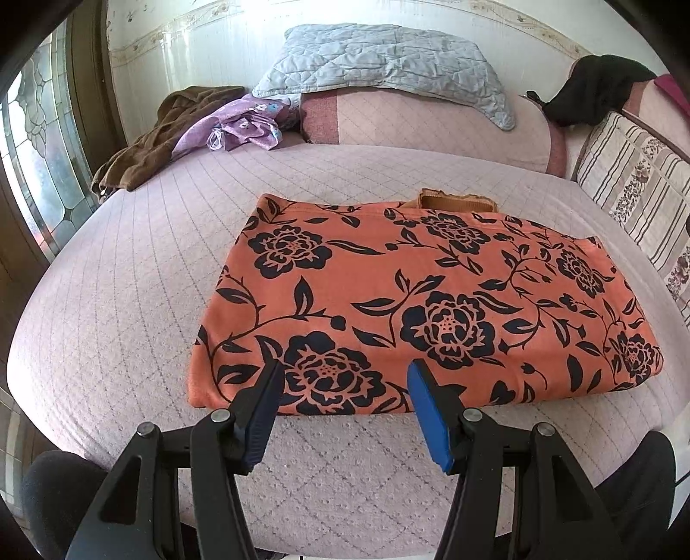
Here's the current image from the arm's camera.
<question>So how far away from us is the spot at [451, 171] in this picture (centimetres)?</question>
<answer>45.6</answer>
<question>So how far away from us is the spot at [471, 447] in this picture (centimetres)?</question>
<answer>6.2</answer>
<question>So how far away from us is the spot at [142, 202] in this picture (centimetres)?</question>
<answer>40.7</answer>
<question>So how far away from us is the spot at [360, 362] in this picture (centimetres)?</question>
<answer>17.0</answer>
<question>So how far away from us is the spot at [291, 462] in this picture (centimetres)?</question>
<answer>14.3</answer>
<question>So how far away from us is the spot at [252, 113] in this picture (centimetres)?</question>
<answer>48.7</answer>
